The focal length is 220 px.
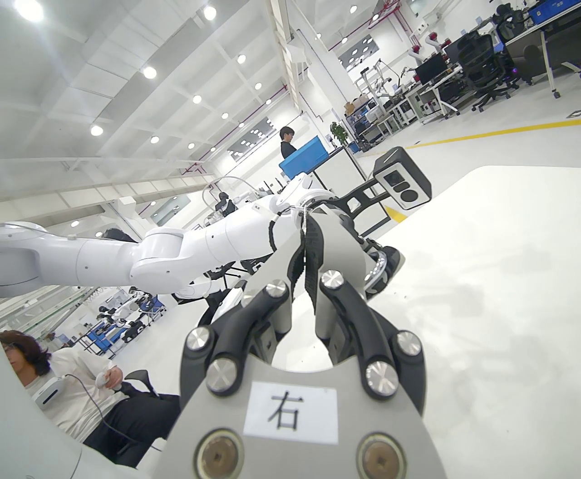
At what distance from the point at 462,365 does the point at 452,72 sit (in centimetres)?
507.6

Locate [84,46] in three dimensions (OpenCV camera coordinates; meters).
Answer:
(-2.710, -2.326, 2.412)

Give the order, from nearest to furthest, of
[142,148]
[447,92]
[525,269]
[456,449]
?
[456,449] → [525,269] → [447,92] → [142,148]

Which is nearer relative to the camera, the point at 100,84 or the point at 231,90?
the point at 100,84

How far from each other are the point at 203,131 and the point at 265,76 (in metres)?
2.276

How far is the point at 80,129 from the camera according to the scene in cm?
345.2

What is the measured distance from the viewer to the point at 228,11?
10.915ft

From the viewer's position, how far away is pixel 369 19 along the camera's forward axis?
5689 mm

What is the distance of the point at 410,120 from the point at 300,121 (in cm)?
301.2

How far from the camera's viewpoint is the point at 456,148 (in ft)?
8.754

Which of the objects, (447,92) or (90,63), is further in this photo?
(447,92)

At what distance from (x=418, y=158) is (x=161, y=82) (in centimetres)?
460.7

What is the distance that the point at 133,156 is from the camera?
16.626 ft

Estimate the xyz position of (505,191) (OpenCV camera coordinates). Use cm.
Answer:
(39.5, -6.7, 38.7)

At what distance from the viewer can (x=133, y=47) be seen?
2883 mm

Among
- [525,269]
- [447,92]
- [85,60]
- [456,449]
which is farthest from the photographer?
[447,92]

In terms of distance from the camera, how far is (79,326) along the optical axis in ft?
13.997

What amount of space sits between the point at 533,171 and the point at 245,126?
7.194 m

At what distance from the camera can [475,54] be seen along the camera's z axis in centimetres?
310.0

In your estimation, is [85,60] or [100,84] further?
[100,84]

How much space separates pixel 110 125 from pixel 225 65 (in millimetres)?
2630

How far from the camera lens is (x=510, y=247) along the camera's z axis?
11.54 inches

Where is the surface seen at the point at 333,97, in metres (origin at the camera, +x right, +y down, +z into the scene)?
(0.940, -3.066, 5.051)
